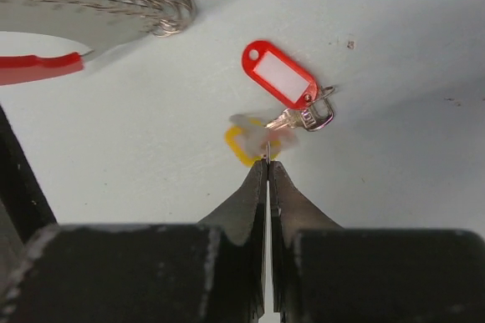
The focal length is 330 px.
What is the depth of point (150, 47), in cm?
20.0
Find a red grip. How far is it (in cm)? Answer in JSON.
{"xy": [27, 68], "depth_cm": 16.3}
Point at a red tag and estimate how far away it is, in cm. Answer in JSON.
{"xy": [264, 63], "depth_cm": 18.2}
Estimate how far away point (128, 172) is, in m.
0.223
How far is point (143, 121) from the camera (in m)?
0.212
